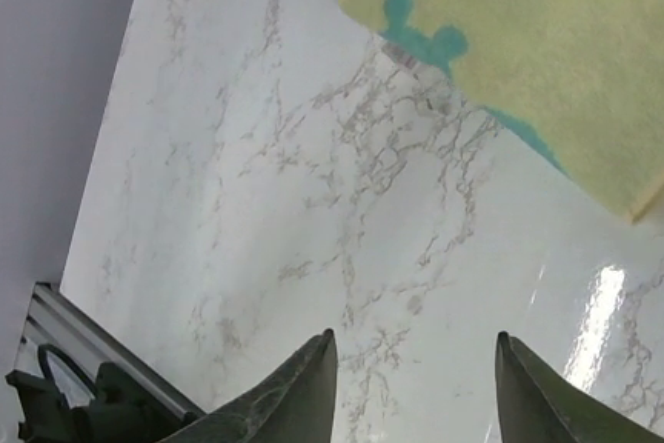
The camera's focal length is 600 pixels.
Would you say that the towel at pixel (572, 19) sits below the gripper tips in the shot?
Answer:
No.
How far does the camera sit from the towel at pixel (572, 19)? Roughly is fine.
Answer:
Roughly 335 mm from the viewpoint.
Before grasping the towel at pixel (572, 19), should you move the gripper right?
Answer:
Yes.
